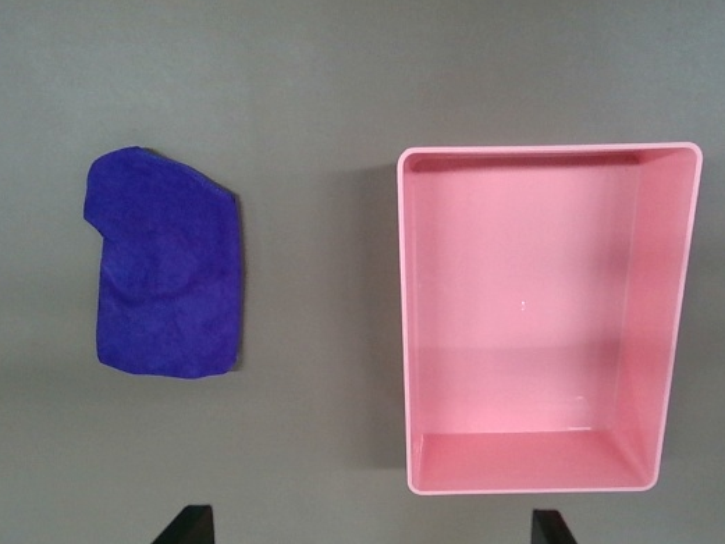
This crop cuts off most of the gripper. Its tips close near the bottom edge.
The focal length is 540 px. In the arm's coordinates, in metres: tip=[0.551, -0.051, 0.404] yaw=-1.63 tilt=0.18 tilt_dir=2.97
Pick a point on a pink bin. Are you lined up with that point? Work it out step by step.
Pink bin: pixel (544, 255)
Going straight down, the gripper lands at: (404, 291)
Error right in the image ≈ 0.140 m
Error up in the image ≈ 0.011 m
Image right, in the arm's axes = (cos(yaw), sin(yaw)) = (cos(-1.63), sin(-1.63)) = (-0.059, -0.998)
Image up, in the arm's axes = (-sin(yaw), cos(yaw)) = (0.998, -0.059)
Move = error right · image right + error up · image up = 0.140 · (-0.059, -0.998) + 0.011 · (0.998, -0.059) = (0.003, -0.140) m
New position = tip + move = (0.551, -0.051) + (0.003, -0.140) = (0.554, -0.191) m
Distance to move = √(0.003² + (-0.140)²) = 0.140 m
Lined up (within 0.02 m)? 0.140 ≥ 0.02, so no
